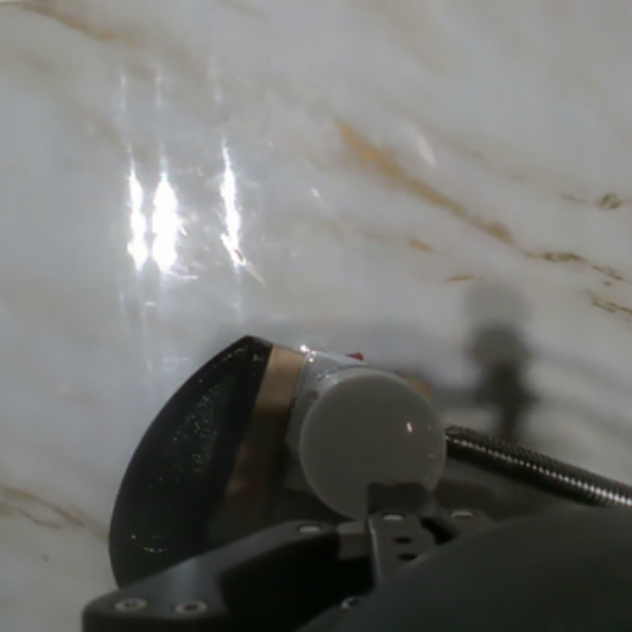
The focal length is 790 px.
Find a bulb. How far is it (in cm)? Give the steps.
Pixel: (371, 438)
Endpoints: (300, 462), (433, 413)
Size in pixels = √((433 − 300)² + (462 − 413)²) = 142 px
Physical size ≈ 4.6 cm
Distance from the camera = focal length × physical size ÷ size in pixels = 790 × 4.6 ÷ 142 = 25.6 cm
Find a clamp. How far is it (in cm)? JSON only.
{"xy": [190, 473], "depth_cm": 34.5}
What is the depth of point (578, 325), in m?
0.369
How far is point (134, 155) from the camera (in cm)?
35.7
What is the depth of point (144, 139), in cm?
35.7
